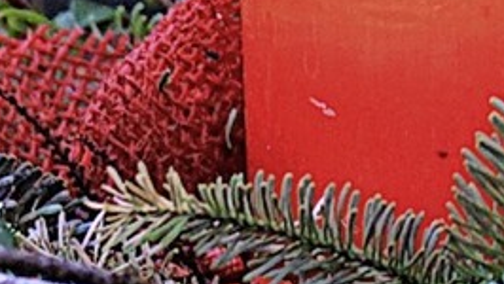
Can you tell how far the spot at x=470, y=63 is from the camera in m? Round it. 0.53 m
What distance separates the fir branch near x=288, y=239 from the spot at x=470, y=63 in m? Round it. 0.08 m
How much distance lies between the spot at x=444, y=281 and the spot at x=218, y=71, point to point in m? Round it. 0.11 m
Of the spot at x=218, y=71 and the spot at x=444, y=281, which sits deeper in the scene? the spot at x=218, y=71
